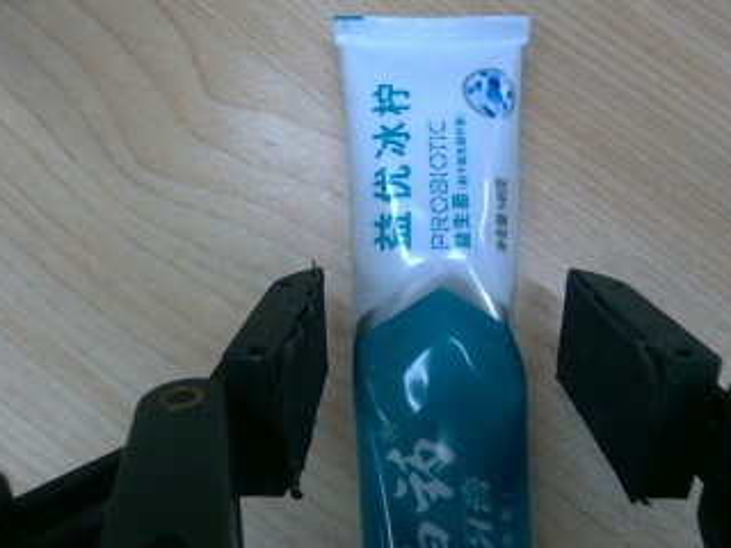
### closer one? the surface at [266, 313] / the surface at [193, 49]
The surface at [266, 313].

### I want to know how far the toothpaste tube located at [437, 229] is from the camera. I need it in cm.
Around 10.2 cm.

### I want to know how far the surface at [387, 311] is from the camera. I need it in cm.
Around 10.1 cm.

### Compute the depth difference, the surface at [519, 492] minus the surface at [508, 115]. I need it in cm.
Around -2.5 cm.

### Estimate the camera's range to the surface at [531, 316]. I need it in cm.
Around 11.6 cm.

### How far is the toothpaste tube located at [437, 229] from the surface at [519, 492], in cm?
Around 5.2 cm.

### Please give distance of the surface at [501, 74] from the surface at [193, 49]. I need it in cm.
Around 8.0 cm.

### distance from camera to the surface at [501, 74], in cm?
Around 11.0 cm.

